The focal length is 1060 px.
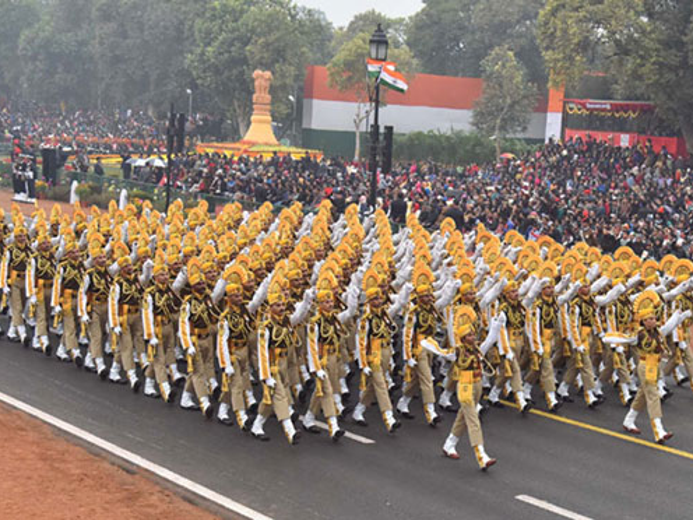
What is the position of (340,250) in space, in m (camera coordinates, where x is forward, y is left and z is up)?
(17.52, 0.10, 0.15)

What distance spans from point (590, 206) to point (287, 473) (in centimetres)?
2121

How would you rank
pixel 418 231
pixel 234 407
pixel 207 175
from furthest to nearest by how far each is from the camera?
pixel 207 175, pixel 418 231, pixel 234 407

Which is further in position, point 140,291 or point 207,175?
point 207,175

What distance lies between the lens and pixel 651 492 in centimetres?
1233

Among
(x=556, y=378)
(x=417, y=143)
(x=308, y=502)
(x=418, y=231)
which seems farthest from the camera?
(x=417, y=143)

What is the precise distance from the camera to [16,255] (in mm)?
18383

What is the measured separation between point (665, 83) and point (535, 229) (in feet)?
57.9

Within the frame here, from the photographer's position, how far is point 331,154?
69.2 metres

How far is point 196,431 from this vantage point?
1416 centimetres

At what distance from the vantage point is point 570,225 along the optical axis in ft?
89.9

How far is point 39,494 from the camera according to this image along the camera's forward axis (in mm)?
11570

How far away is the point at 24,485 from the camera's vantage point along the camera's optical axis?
1179 centimetres

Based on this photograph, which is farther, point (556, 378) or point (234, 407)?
point (556, 378)

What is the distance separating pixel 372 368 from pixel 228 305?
2123 millimetres

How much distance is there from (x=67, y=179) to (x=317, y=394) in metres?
30.5

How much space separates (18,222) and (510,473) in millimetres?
10305

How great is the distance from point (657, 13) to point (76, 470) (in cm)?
3577

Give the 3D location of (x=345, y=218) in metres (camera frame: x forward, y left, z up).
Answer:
(23.91, 0.02, 0.93)

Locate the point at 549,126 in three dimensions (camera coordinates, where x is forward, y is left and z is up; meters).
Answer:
(62.87, -12.13, 7.96)

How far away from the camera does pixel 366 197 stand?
3421 centimetres

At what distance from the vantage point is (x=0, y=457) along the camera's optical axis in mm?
12697

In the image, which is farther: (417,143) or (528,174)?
(417,143)
